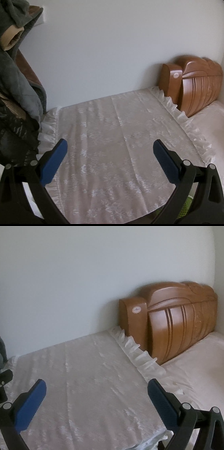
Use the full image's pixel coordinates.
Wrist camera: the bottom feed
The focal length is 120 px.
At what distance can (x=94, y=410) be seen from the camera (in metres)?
0.34

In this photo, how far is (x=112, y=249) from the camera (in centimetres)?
51.1

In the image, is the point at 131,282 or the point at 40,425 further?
the point at 131,282

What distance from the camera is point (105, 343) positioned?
2.047 ft

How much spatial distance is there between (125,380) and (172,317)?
54.5 centimetres

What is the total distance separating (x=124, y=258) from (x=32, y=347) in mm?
690

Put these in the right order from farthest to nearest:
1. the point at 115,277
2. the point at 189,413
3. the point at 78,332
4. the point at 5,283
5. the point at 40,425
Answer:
the point at 78,332
the point at 115,277
the point at 5,283
the point at 40,425
the point at 189,413

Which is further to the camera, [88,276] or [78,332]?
[78,332]

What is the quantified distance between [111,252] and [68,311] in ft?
1.26

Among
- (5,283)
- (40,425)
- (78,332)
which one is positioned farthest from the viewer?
(78,332)

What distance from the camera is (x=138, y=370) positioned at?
46.4 centimetres

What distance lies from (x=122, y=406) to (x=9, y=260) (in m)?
0.75

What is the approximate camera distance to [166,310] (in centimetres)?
71.1

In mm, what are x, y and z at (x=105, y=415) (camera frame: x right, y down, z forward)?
(-14, 234, 321)

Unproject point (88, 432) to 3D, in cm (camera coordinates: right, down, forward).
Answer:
(-6.0, 27.1, 27.3)

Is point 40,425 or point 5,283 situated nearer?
point 40,425

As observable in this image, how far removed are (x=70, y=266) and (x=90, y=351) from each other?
0.42 m

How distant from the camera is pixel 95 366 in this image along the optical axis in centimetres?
49.4

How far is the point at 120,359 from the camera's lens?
0.53 m

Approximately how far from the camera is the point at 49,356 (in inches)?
21.51

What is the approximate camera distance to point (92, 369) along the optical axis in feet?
1.58

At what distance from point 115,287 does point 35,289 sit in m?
0.40

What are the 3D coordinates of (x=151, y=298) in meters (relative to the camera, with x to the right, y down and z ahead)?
(0.226, -0.225, 0.643)
